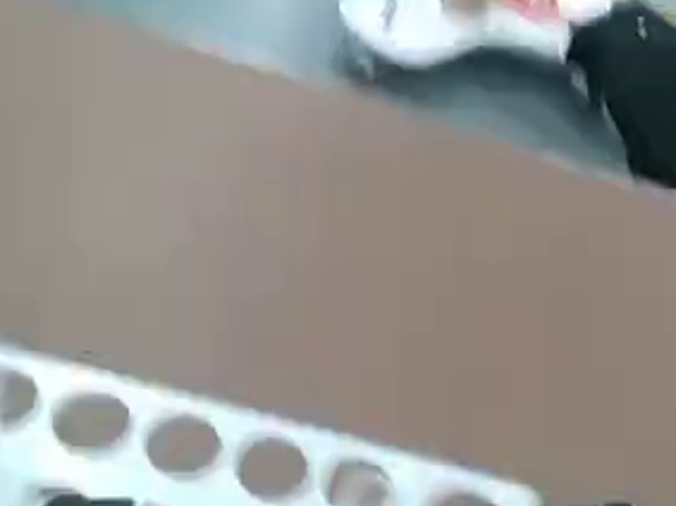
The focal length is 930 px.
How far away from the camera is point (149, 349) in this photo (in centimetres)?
42.5

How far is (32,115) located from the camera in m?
0.509

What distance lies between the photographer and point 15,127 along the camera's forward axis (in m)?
0.499

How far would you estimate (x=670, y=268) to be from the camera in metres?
0.559

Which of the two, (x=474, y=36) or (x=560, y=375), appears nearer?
(x=560, y=375)

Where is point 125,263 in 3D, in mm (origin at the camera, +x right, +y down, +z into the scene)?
(-102, 5, 455)

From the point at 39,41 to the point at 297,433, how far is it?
0.353 m

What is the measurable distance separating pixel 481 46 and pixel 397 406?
1.888 metres

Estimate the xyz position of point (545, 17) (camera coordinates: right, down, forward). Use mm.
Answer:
(483, -546, 2100)

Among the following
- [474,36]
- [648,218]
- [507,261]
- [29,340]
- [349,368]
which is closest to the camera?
[29,340]

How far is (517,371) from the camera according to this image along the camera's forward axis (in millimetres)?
471

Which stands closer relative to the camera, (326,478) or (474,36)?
(326,478)

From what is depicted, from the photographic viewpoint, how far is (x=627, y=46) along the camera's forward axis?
1465 millimetres

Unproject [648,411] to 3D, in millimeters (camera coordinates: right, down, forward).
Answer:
(162, 83, 474)

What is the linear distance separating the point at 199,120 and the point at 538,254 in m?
0.212

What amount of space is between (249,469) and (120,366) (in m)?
0.074

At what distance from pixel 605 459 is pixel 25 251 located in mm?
295

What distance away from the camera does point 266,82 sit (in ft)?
1.910

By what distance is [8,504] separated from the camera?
26.0cm

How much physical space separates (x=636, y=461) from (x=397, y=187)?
0.205m

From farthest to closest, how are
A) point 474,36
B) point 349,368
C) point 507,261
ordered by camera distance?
point 474,36, point 507,261, point 349,368

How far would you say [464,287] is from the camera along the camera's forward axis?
502mm

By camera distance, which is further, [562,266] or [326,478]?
[562,266]
